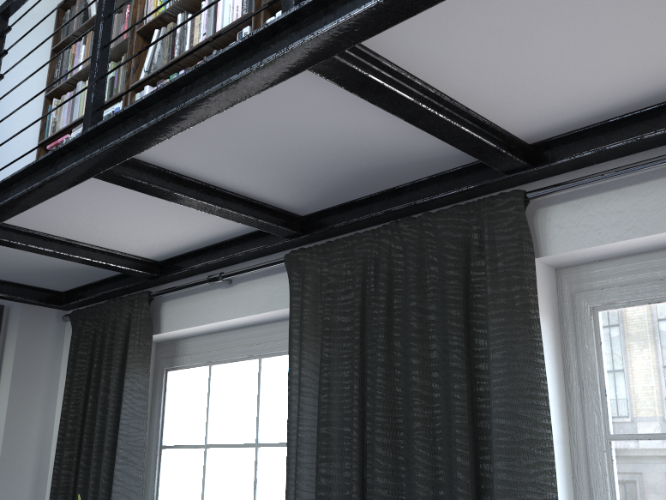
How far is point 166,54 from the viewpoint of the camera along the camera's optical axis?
3.26m

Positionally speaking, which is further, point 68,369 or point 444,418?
point 68,369

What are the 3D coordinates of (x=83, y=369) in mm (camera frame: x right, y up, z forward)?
(-1159, -554, 3494)

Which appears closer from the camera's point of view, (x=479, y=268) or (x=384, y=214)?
(x=479, y=268)

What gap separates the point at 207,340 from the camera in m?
3.25

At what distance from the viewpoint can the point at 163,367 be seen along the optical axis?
3421 millimetres

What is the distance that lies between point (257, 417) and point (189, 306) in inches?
22.5

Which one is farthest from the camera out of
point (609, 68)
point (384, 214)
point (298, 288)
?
point (298, 288)

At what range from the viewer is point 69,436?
3.40 m

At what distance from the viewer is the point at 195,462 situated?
3.16 m

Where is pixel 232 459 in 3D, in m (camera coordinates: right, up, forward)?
(-0.40, -0.83, 3.00)

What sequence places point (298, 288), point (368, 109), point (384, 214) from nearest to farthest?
point (368, 109), point (384, 214), point (298, 288)

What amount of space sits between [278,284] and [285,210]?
331mm

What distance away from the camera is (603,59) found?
1682 millimetres

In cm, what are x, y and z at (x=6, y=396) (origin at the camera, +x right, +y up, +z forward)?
(-159, -71, 364)

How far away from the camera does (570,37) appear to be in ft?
5.24

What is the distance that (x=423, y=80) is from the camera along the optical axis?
5.80 feet

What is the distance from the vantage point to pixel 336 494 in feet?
7.48

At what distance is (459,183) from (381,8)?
98 centimetres

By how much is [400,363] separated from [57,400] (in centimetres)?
227

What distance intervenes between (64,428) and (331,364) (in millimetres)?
1694

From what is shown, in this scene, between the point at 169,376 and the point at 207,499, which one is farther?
the point at 169,376

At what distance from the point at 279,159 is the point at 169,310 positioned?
4.33 ft
